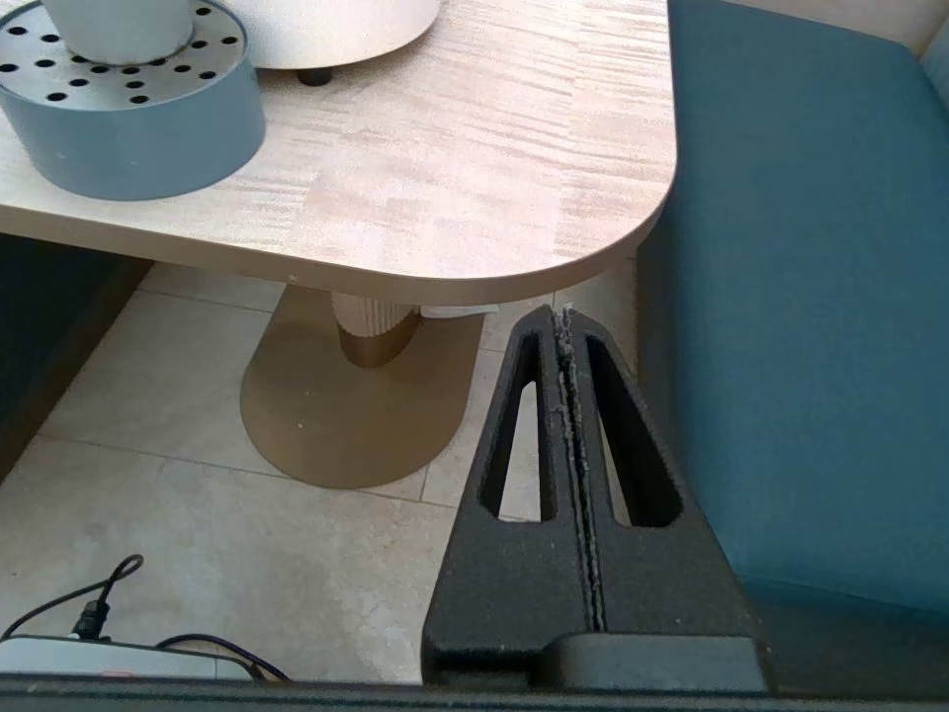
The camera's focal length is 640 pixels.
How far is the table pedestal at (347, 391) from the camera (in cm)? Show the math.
Real size: about 38.6 cm
Endpoints: (244, 376), (464, 410)
Apparent size = sqrt((464 - 244)^2 + (410 - 376)^2) = 223 px
Depth = focal length * real size / apparent size = 640 * 38.6 / 223 = 110.8 cm
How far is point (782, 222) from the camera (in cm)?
80.7
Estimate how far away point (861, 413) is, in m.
0.639
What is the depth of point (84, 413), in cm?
103.9
